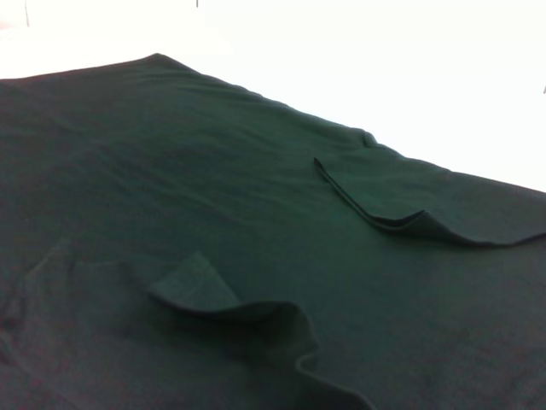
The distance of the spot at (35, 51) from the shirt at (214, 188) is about 0.479 m.
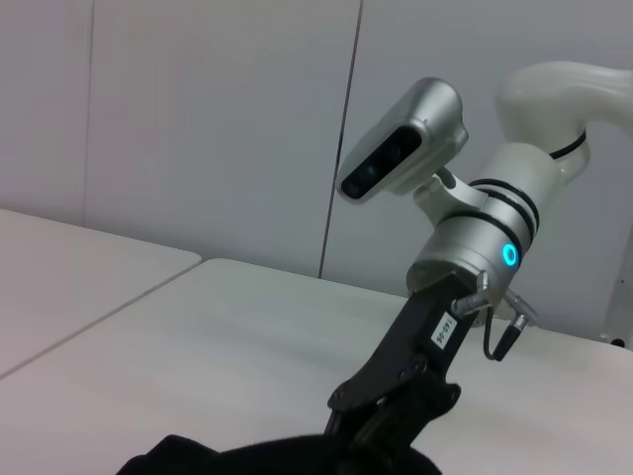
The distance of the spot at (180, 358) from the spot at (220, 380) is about 0.053 m.
